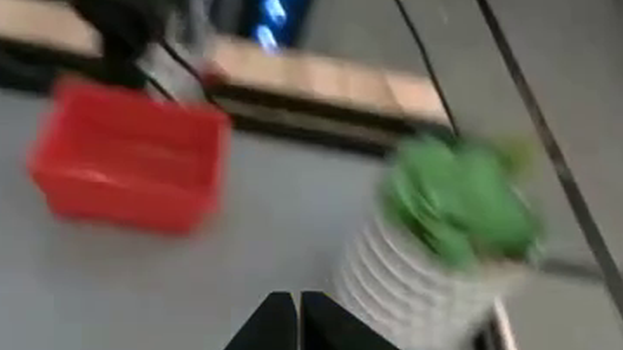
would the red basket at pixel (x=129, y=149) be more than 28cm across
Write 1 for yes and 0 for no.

0

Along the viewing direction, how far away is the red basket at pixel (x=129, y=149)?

53.1cm

